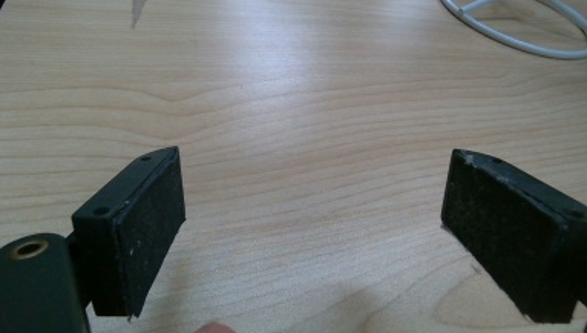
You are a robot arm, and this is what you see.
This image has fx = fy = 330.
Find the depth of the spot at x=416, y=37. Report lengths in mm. It's roughly 242 mm from the lens.
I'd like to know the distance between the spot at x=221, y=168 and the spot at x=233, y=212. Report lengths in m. Around 0.022 m.
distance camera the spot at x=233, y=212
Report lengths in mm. It's about 128 mm away.
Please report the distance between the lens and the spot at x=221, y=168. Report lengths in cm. 14.0 cm from the camera.
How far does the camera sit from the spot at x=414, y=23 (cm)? Depth: 25.5 cm.
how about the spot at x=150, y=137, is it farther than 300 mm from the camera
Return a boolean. false
